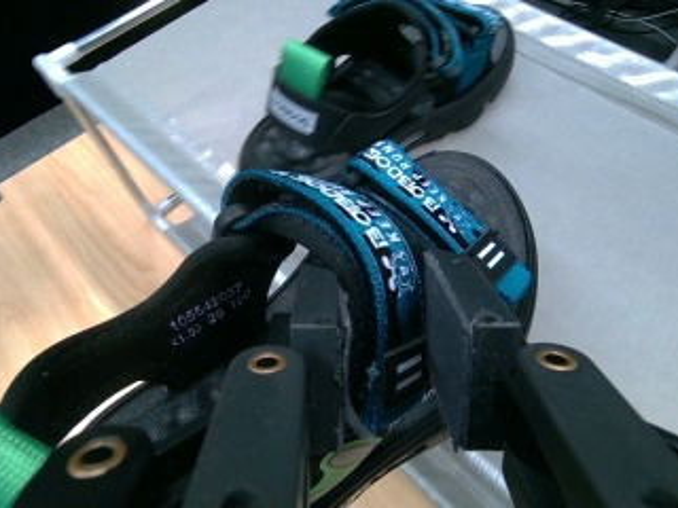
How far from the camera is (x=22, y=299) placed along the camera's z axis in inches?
17.44

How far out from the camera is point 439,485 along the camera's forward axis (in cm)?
34.1

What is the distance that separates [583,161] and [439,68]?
4.18 inches

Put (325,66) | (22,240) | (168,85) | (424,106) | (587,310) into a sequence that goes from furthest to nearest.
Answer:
1. (22,240)
2. (168,85)
3. (424,106)
4. (587,310)
5. (325,66)

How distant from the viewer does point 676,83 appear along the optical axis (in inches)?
10.88

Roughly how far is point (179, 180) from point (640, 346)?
244 millimetres

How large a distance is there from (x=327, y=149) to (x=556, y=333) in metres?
0.13

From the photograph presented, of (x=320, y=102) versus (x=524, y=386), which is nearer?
(x=524, y=386)

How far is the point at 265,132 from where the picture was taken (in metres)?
0.24

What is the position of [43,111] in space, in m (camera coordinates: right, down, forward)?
(-0.868, -0.421, 1.353)

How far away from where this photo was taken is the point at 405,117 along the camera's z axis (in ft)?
0.74

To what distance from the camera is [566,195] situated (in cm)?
24.7

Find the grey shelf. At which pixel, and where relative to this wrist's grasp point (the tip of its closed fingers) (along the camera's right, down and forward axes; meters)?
(638, 212), offset (0.147, -0.028, 0.126)

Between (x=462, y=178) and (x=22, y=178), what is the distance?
0.53 meters

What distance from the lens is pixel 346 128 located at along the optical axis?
0.632 feet

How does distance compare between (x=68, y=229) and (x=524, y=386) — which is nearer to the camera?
(x=524, y=386)

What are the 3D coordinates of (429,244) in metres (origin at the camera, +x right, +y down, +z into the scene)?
(0.022, -0.002, 0.114)

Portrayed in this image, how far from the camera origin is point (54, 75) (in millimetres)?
307
